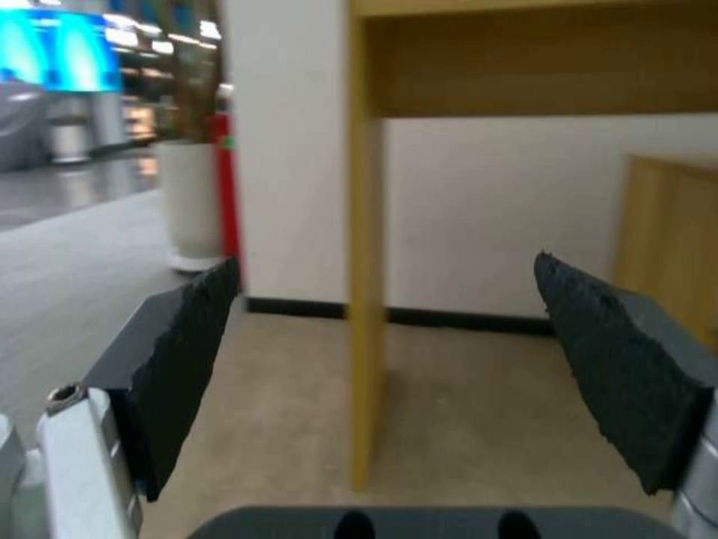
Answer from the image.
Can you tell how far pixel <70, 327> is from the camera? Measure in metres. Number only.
1.32
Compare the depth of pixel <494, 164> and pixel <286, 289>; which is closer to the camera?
pixel <494, 164>
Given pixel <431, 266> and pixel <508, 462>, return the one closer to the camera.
pixel <508, 462>
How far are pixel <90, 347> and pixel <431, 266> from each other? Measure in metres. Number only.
1.17
